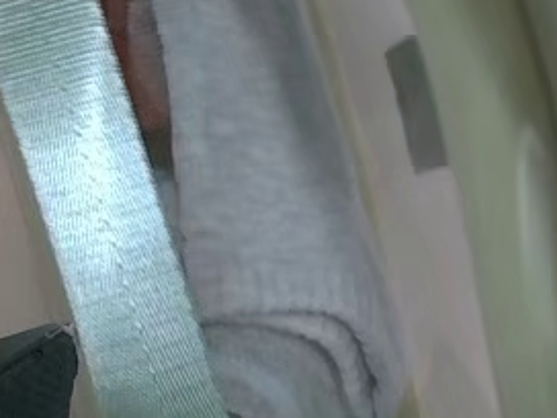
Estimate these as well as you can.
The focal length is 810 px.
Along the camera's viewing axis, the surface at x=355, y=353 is 5.8 in out.
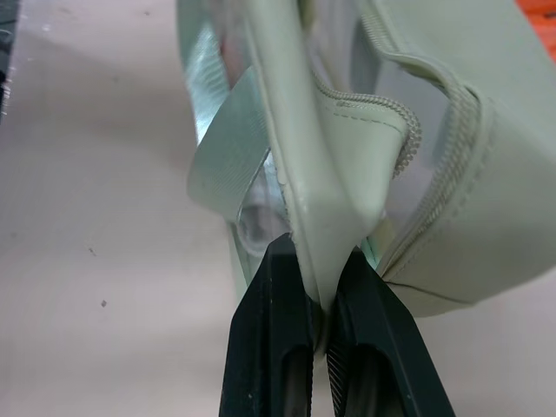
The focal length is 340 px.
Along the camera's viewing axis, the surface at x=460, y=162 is 2.9 in out.
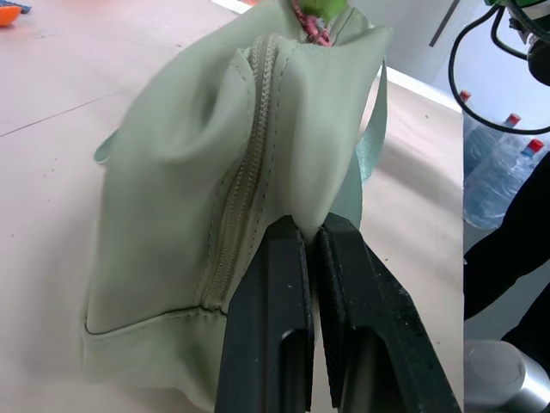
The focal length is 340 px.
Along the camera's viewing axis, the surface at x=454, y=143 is 19.7 in out.
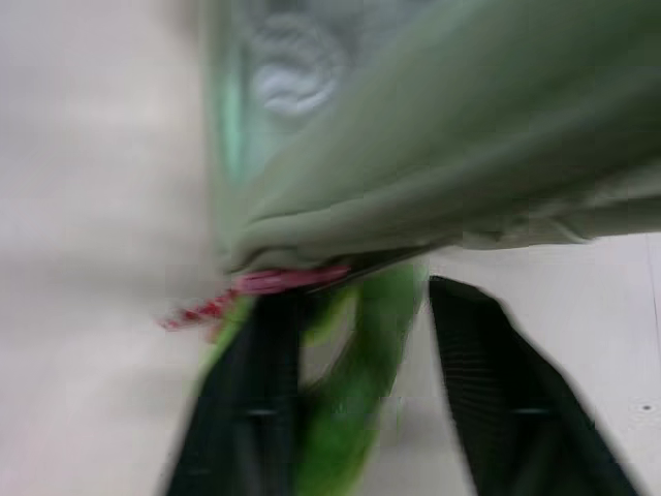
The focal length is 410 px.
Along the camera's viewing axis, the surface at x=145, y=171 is 4.8 in out.
